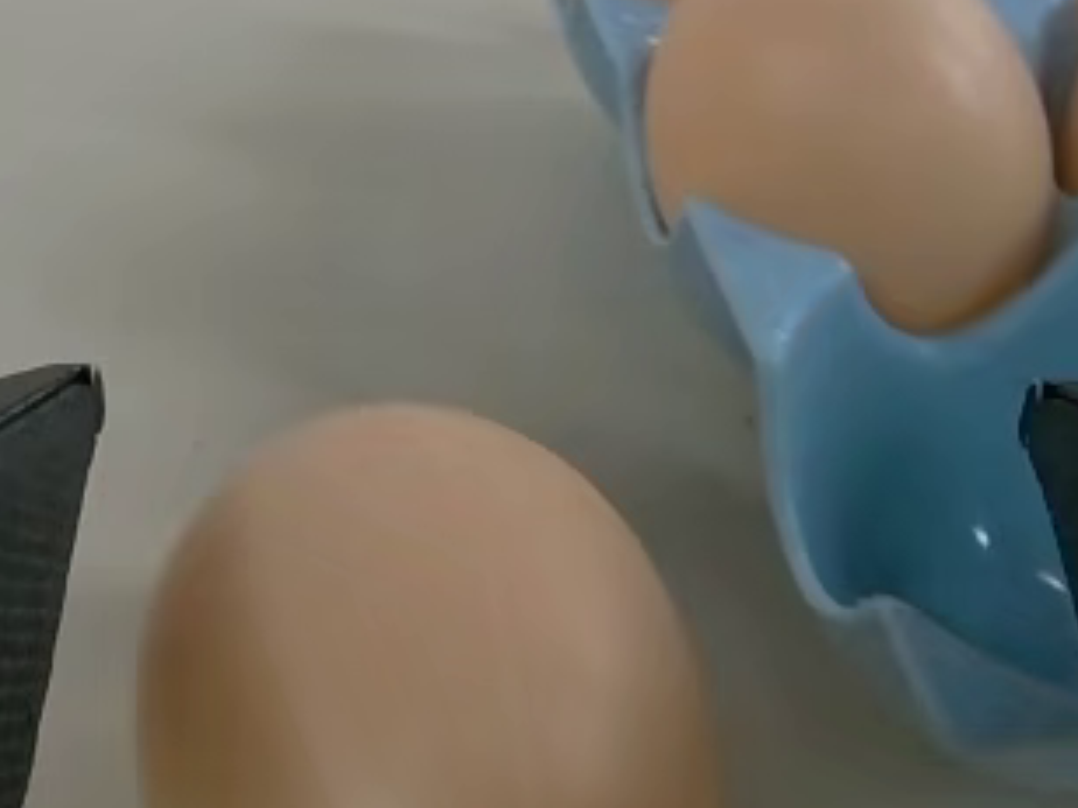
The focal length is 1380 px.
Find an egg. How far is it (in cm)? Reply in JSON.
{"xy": [428, 774], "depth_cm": 8.7}
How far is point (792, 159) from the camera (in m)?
0.14
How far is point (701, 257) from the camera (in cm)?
13.6
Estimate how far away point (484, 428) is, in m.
0.11
